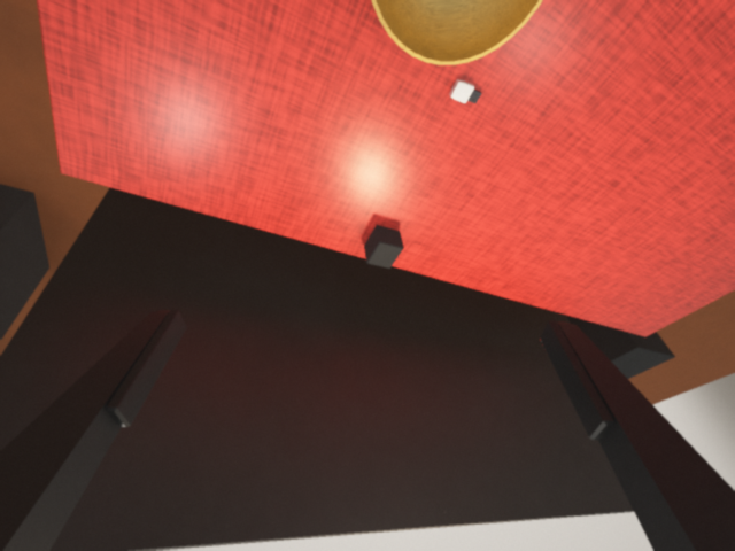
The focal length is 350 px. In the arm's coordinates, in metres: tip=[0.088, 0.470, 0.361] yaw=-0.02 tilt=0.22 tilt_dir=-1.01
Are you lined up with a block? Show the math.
Block: at (384, 247)
Going straight down, the gripper lands at: (326, 3)
Gap right in the image: about 0.062 m
Gap up in the image: about -0.264 m
Image right, in the arm's axes = (cos(yaw), sin(yaw)) = (cos(-0.02), sin(-0.02)) = (1.000, -0.020)
Image up, in the arm's axes = (-sin(yaw), cos(yaw)) = (0.020, 1.000)
Move = gap right * image right + gap up * image up = 0.062 * (1.000, -0.020) + (-0.264) * (0.020, 1.000) = (0.057, -0.265) m
Target = tip + move = (0.088, 0.470) + (0.057, -0.265) = (0.145, 0.205) m
Length of the move = sqrt(0.057^2 + (-0.265)^2) = 0.271 m
Lined up (within 0.02 m)? 0.271 >= 0.02, so no
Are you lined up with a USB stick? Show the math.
USB stick: at (464, 92)
Going straight down, the gripper lands at: (326, 3)
Gap right in the image: about 0.140 m
Gap up in the image: about -0.073 m
Image right, in the arm's axes = (cos(yaw), sin(yaw)) = (cos(-0.02), sin(-0.02)) = (1.000, -0.020)
Image up, in the arm's axes = (-sin(yaw), cos(yaw)) = (0.020, 1.000)
Move = gap right * image right + gap up * image up = 0.140 * (1.000, -0.020) + (-0.073) * (0.020, 1.000) = (0.139, -0.076) m
Target = tip + move = (0.088, 0.470) + (0.139, -0.076) = (0.227, 0.394) m
Length of the move = sqrt(0.139^2 + (-0.076)^2) = 0.158 m
Lined up (within 0.02 m)? 0.158 >= 0.02, so no
